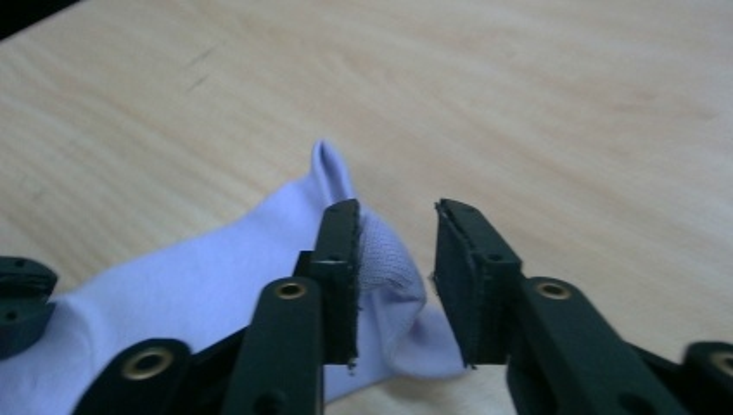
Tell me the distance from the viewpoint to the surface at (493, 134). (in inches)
The surface at (493, 134) sits about 7.1 in away.

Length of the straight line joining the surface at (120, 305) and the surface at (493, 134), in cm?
Approximately 17.1 cm.

